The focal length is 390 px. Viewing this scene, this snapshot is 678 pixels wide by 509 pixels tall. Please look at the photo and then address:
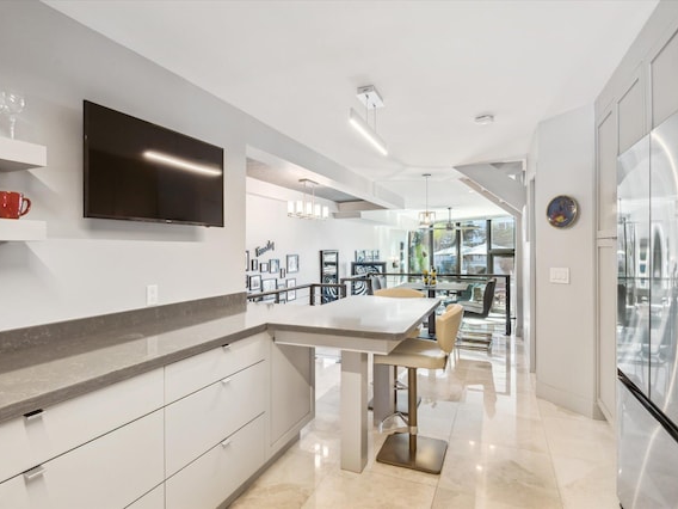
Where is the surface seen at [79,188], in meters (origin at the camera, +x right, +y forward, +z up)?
(-1.27, 1.87, 0.32)

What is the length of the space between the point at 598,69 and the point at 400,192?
17.0ft

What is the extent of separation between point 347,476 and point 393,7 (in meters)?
2.50

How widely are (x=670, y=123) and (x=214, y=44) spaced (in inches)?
82.3

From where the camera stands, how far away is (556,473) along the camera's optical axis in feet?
7.53

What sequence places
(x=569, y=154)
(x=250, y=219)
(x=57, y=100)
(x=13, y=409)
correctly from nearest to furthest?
(x=13, y=409) < (x=57, y=100) < (x=569, y=154) < (x=250, y=219)

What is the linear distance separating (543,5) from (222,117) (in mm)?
2093

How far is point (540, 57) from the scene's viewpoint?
2307 mm

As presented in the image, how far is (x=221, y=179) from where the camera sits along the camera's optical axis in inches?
106

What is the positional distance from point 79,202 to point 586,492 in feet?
10.00

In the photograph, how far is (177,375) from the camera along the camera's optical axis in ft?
5.40

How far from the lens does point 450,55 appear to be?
7.44 ft

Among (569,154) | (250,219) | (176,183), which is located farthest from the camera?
(250,219)

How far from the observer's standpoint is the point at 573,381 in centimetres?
319

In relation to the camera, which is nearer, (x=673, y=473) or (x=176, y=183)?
(x=673, y=473)

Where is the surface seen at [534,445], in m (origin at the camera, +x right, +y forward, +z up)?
(1.32, 2.63, -1.29)

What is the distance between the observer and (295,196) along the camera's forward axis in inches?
247

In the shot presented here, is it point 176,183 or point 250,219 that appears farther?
point 250,219

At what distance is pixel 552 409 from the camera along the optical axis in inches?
127

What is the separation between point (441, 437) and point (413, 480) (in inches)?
22.9

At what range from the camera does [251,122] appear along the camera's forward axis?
3.17 metres

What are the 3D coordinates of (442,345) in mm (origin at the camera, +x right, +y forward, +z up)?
(638, 2397, -567)
